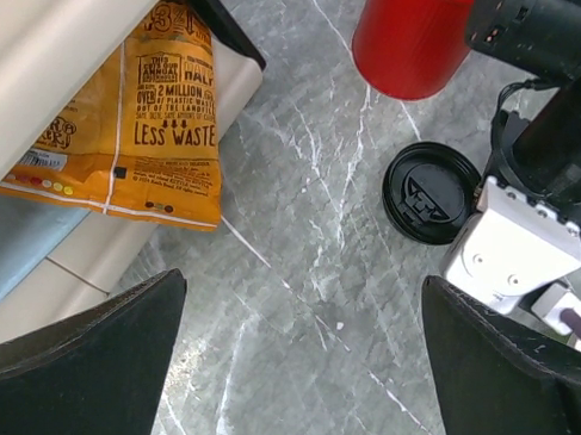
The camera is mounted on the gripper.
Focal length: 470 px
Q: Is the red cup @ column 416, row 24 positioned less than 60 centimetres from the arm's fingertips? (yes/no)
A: Yes
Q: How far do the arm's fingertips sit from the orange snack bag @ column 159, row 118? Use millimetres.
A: 254 millimetres
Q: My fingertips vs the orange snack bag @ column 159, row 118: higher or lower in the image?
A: Lower
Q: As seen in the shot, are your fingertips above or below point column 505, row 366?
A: Above
